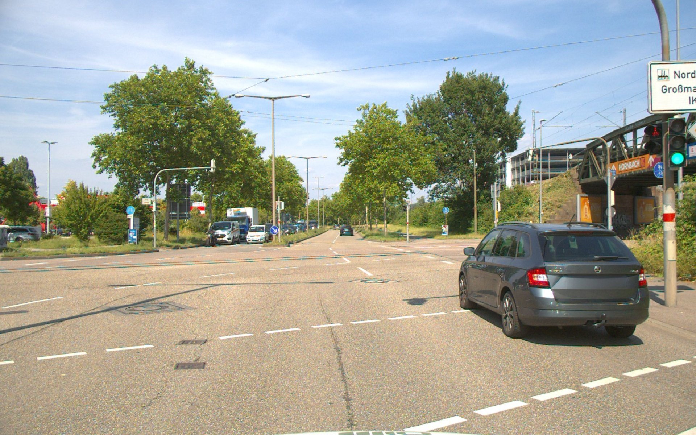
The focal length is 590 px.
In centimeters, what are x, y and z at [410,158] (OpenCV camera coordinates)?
(551, -505, 5645)

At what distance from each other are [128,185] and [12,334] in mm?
40683

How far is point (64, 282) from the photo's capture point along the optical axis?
49.0 feet

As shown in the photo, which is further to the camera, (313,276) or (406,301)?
(313,276)

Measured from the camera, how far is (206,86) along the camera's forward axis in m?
46.5

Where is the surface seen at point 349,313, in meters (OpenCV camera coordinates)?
(-0.06, 1.54, 9.54)

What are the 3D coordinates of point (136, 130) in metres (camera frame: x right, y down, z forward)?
(-15.57, -5.73, 42.02)

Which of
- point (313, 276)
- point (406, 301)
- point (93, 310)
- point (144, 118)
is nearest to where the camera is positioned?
point (93, 310)

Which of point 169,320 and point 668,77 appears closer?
point 169,320

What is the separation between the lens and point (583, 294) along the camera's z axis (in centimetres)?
673

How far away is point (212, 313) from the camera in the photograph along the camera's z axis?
9572 millimetres

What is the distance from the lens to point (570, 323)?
669cm

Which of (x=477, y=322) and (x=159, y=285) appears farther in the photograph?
(x=159, y=285)

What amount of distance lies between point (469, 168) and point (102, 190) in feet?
116

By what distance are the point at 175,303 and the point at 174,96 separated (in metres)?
35.2

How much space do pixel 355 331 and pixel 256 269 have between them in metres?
10.7

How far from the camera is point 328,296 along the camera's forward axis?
38.2 feet

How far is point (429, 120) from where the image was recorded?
63.0 metres

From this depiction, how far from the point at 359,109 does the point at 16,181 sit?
31.4 m

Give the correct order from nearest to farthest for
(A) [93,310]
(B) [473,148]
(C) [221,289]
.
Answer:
1. (A) [93,310]
2. (C) [221,289]
3. (B) [473,148]

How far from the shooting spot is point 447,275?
52.9 feet

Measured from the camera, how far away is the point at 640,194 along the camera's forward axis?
62881mm

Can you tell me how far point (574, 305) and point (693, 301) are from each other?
17.7ft
